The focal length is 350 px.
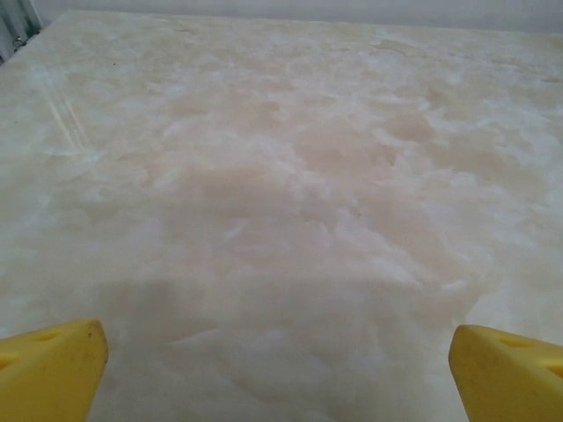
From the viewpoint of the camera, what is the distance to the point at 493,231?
0.656 feet

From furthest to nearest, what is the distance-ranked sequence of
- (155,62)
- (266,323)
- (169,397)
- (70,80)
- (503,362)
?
(155,62)
(70,80)
(266,323)
(169,397)
(503,362)

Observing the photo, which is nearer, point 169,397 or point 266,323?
point 169,397

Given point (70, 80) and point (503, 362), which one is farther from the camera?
point (70, 80)

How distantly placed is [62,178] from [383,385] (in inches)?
8.58

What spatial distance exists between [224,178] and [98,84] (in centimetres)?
16.3

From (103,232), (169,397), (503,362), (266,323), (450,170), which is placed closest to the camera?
(503,362)

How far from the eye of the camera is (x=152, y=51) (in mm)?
336

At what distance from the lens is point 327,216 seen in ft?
0.669

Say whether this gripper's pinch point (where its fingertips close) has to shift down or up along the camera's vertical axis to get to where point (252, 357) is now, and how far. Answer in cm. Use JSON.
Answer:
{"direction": "down", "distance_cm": 2.8}

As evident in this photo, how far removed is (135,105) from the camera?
0.896ft

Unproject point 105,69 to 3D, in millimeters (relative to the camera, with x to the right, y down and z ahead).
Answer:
(-154, -130, 310)

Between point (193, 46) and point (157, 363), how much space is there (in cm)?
30.6

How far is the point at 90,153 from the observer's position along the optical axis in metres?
0.235

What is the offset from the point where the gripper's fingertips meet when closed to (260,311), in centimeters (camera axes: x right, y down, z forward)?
(-0.8, 1.2, 7.0)

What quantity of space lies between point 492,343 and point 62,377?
98mm

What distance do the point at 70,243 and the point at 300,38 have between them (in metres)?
0.301

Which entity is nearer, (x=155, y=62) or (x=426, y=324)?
(x=426, y=324)

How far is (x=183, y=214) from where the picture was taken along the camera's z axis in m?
0.202

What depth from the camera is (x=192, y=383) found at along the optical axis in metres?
0.142

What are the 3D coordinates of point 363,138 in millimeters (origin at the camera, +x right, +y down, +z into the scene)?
(65, -55, 254)

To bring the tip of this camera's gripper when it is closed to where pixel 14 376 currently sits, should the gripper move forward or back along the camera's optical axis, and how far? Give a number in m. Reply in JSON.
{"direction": "back", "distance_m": 0.030}

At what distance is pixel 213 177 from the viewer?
0.223 meters

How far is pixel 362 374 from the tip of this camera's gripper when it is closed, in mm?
73

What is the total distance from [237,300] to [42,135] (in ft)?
0.641

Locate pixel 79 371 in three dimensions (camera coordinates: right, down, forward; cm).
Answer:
(-4.8, 3.8, 8.3)

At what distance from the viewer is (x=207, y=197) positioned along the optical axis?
211mm
